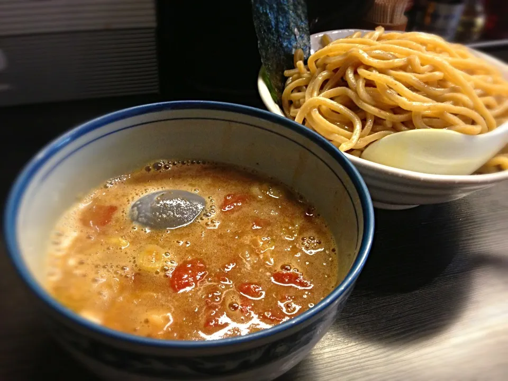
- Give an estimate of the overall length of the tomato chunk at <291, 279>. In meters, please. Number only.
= 0.019
